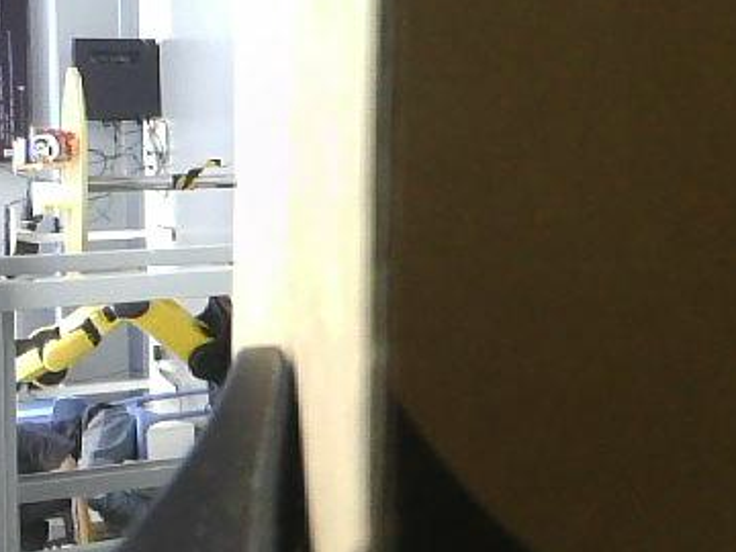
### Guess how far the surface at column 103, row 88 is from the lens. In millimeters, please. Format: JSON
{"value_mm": 4733}

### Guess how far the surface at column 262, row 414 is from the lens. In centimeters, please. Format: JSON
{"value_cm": 10}

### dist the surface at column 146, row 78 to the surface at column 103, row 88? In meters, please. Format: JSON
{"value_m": 0.21}

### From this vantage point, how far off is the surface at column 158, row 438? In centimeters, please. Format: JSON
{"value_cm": 400}

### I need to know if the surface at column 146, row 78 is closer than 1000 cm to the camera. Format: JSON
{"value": true}

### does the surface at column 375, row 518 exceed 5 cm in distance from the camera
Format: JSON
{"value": true}

